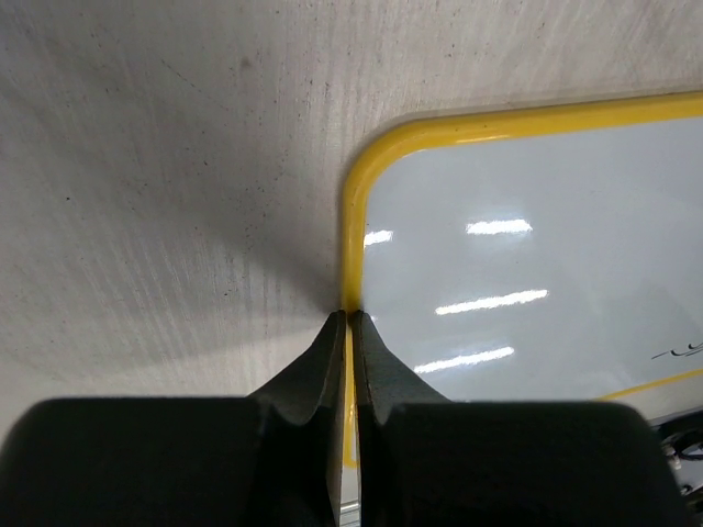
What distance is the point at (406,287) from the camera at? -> 0.148 metres
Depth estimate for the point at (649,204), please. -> 0.146 metres
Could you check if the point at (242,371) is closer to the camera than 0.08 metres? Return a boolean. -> False
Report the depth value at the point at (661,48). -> 0.107 metres
